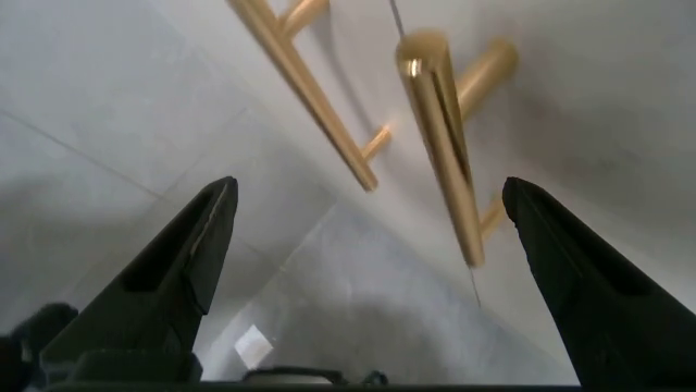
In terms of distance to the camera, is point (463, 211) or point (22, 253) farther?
point (22, 253)

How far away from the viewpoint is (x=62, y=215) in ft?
1.777

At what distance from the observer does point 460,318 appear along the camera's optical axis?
0.679m

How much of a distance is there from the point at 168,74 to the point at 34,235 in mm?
317

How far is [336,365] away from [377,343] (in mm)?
110

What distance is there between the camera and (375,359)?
28.37 inches

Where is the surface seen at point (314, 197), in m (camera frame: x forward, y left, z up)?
(0.837, 0.075, -0.005)

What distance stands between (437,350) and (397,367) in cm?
8.8

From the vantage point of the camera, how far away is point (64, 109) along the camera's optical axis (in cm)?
47.6

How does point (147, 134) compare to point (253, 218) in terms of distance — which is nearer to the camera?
point (147, 134)

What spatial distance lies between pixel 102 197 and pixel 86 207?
0.027 metres

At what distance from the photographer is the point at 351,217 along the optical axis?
86.6cm

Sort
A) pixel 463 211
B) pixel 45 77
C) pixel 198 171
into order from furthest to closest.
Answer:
pixel 198 171
pixel 45 77
pixel 463 211

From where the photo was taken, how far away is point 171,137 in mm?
578

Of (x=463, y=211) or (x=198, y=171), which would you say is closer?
(x=463, y=211)

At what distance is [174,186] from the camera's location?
0.630 metres

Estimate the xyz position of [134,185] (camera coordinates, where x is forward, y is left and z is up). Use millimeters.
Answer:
(584, 351, 17)

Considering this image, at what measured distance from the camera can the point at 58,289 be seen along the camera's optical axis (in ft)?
1.967

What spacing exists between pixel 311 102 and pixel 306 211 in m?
0.678

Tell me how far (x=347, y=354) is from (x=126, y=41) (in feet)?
2.237

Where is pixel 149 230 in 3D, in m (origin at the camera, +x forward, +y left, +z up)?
(0.650, 0.362, -0.064)

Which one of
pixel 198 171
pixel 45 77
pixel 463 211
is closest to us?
pixel 463 211

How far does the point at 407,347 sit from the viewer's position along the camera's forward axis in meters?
0.701
